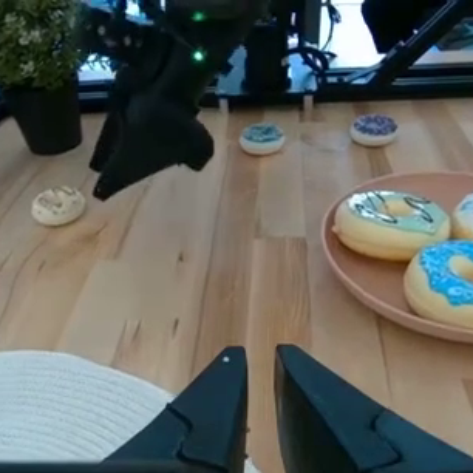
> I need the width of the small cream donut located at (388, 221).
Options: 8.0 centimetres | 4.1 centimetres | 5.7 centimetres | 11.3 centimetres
8.0 centimetres
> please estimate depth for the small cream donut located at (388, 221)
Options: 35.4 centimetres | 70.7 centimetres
35.4 centimetres
